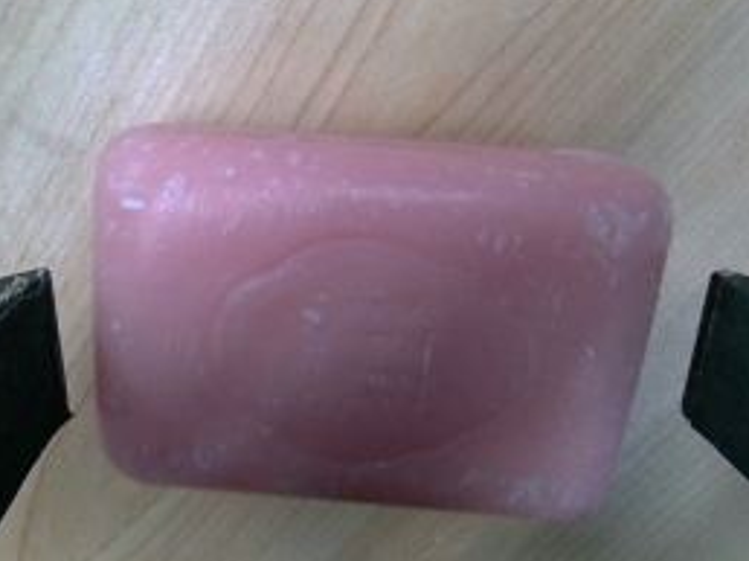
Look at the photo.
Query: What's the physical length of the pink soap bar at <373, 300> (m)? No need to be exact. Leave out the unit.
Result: 0.06
